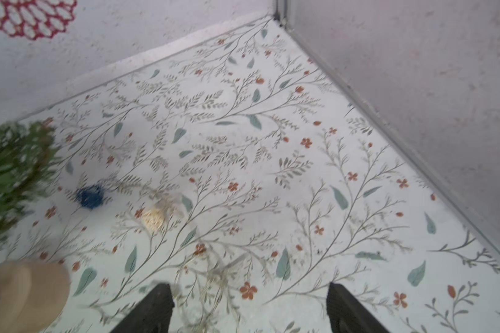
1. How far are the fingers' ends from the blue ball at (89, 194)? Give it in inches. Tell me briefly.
approx 12.3 in
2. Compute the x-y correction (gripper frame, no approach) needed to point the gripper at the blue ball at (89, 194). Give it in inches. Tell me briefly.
Move 9.3 in to the left and 2.5 in down.
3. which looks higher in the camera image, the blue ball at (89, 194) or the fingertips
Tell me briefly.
The blue ball at (89, 194) is higher in the camera image.
